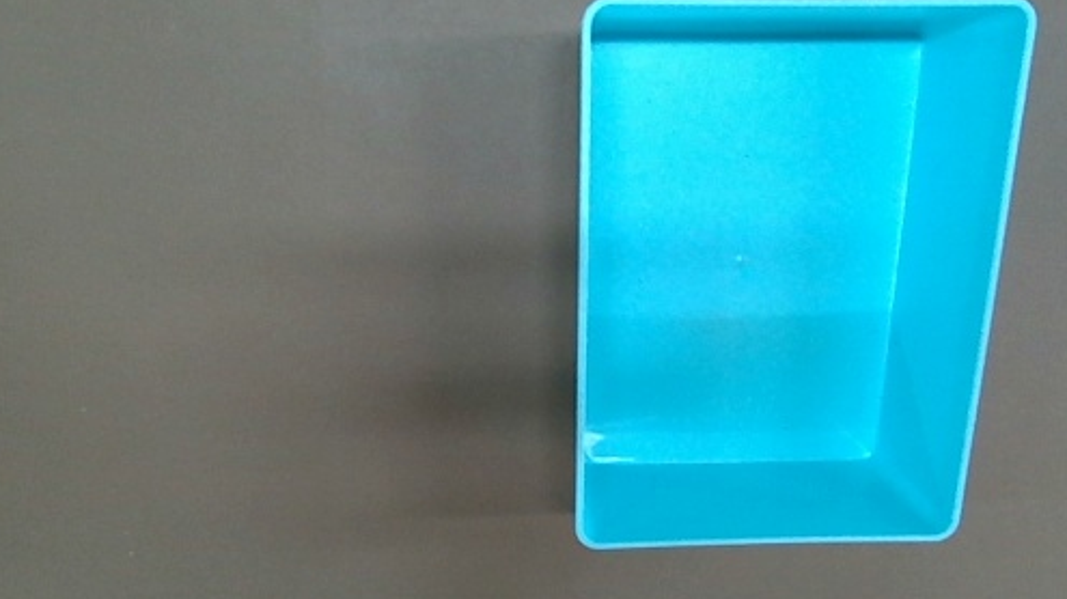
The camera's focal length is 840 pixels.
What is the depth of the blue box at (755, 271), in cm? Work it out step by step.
Actual span ≈ 25.2 cm
Edge pixels: (581, 269), (997, 275)
Span in the image = sqrt((997 - 581)^2 + (275 - 269)^2) = 416 px
Distance from the camera = focal length * actual span / span in the image = 840 * 25.2 / 416 = 50.9 cm
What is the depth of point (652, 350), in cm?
58.6
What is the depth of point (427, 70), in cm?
52.8
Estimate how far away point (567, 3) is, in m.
0.520
